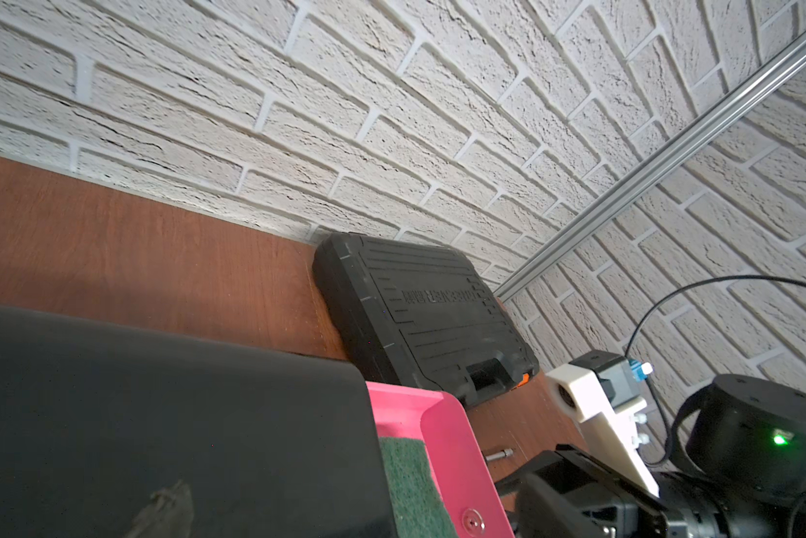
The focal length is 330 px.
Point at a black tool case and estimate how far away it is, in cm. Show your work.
Pixel: (412, 314)
Edge pixels: (358, 234), (476, 406)
Size in the image = sqrt((476 - 358)**2 + (406 - 234)**2) = 209 px
Real size ~ 27.3 cm
Depth = focal length * real size / size in the image = 330 * 27.3 / 209 = 43.1 cm
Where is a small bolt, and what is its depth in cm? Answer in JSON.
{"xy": [498, 453], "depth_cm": 48.9}
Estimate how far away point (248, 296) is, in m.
0.42
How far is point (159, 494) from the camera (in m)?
0.11
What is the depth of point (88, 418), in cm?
11.3
